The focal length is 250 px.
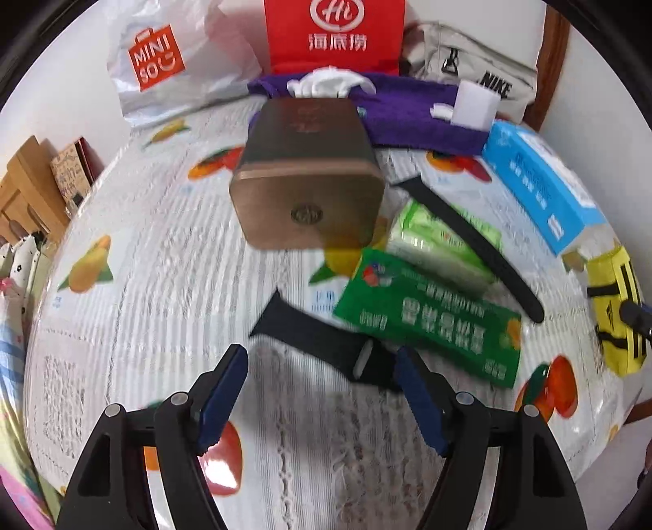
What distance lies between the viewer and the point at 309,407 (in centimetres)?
11.5

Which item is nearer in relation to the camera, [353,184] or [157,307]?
[353,184]

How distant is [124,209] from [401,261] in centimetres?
26.1

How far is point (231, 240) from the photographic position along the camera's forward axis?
0.166 metres

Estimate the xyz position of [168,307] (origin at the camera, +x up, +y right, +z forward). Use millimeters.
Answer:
(-16, -99, 140)

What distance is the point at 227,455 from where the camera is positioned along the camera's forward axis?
101 millimetres

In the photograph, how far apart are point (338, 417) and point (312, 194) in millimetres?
113

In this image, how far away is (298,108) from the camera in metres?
0.149

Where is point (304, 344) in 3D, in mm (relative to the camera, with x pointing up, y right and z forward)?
(-32, -9, 130)

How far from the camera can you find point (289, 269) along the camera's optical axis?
0.155 metres

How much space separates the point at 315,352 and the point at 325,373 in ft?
0.040

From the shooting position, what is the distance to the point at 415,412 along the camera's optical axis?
81mm

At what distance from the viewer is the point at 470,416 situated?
2.39 inches

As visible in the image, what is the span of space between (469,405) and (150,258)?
211 millimetres

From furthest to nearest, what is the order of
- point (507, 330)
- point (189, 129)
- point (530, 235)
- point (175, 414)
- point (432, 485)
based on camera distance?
point (189, 129), point (530, 235), point (507, 330), point (432, 485), point (175, 414)

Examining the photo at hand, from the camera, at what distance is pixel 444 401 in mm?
70

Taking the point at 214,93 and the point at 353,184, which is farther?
the point at 214,93

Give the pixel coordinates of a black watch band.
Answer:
(310,330)
